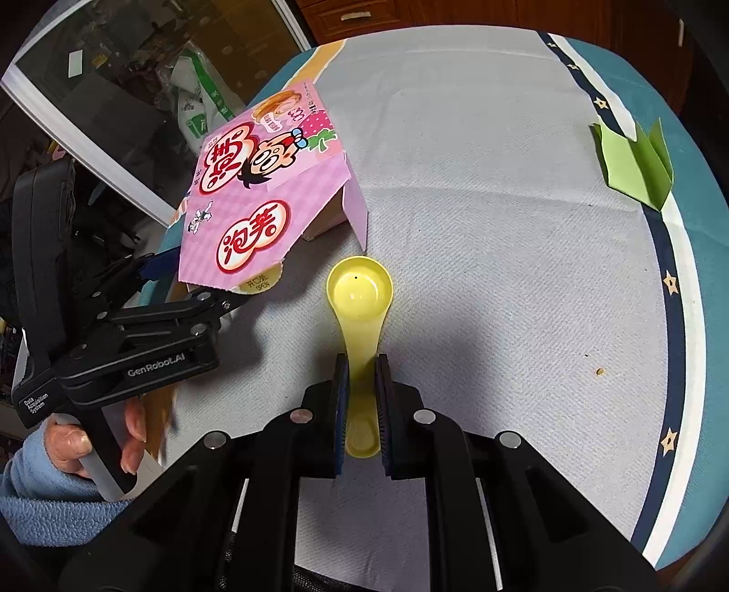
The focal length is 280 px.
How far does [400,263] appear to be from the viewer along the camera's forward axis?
0.151 m

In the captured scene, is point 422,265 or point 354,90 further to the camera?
point 354,90

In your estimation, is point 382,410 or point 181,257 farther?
point 181,257

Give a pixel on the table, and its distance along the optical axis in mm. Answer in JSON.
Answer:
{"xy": [501, 182], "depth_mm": 149}

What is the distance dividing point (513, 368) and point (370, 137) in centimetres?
19.2

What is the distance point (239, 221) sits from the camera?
134mm

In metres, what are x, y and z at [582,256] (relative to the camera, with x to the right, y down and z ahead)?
(0.121, -0.020, 0.117)

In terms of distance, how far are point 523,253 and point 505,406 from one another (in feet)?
0.258

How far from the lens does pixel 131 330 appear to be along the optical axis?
9.4 centimetres

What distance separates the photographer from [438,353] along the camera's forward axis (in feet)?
0.418

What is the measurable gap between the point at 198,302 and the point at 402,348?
0.102 metres

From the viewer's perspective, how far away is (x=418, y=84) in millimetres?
215

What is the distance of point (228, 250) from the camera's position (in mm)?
129

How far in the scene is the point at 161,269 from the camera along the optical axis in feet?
0.579

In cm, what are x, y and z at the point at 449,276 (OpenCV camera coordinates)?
(4.6, -0.9, 13.9)

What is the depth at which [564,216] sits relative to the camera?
128 millimetres

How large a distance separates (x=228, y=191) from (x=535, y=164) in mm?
197

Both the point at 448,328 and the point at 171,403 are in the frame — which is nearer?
the point at 448,328
